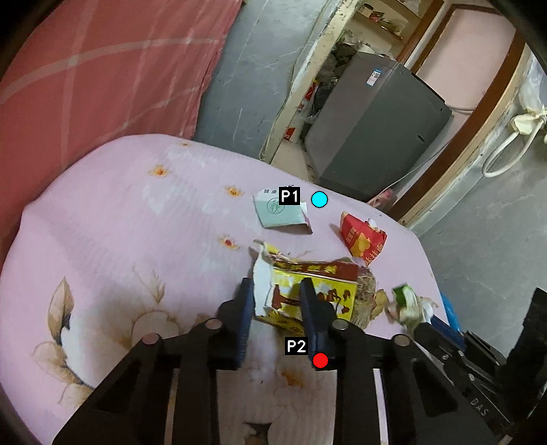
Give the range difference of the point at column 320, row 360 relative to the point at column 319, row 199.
-15.7 cm
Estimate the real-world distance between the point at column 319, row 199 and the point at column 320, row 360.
18.0 cm
